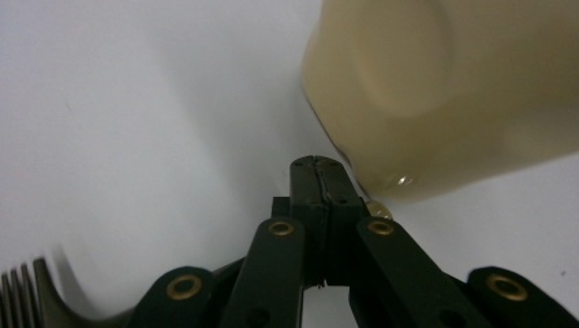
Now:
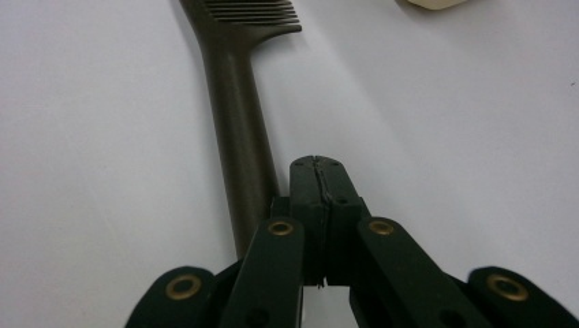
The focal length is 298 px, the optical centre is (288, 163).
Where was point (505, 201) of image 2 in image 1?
out of view
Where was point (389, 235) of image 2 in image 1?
on the gripper
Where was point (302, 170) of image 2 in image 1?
on the gripper
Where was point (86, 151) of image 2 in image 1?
out of view
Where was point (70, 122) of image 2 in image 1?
out of view
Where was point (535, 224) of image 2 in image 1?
out of view
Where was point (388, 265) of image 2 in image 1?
on the gripper
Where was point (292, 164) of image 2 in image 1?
on the gripper
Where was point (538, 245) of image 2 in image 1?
out of view
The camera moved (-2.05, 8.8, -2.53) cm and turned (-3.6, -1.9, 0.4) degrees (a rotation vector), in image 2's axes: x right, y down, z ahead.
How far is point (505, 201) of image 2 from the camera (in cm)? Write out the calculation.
Same point in image 1: out of view, so can't triangulate
Depth ≈ 13.3 cm
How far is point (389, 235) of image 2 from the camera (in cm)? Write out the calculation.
Same point in image 1: it moves with the camera, so can't triangulate
Depth ≈ 6.6 cm
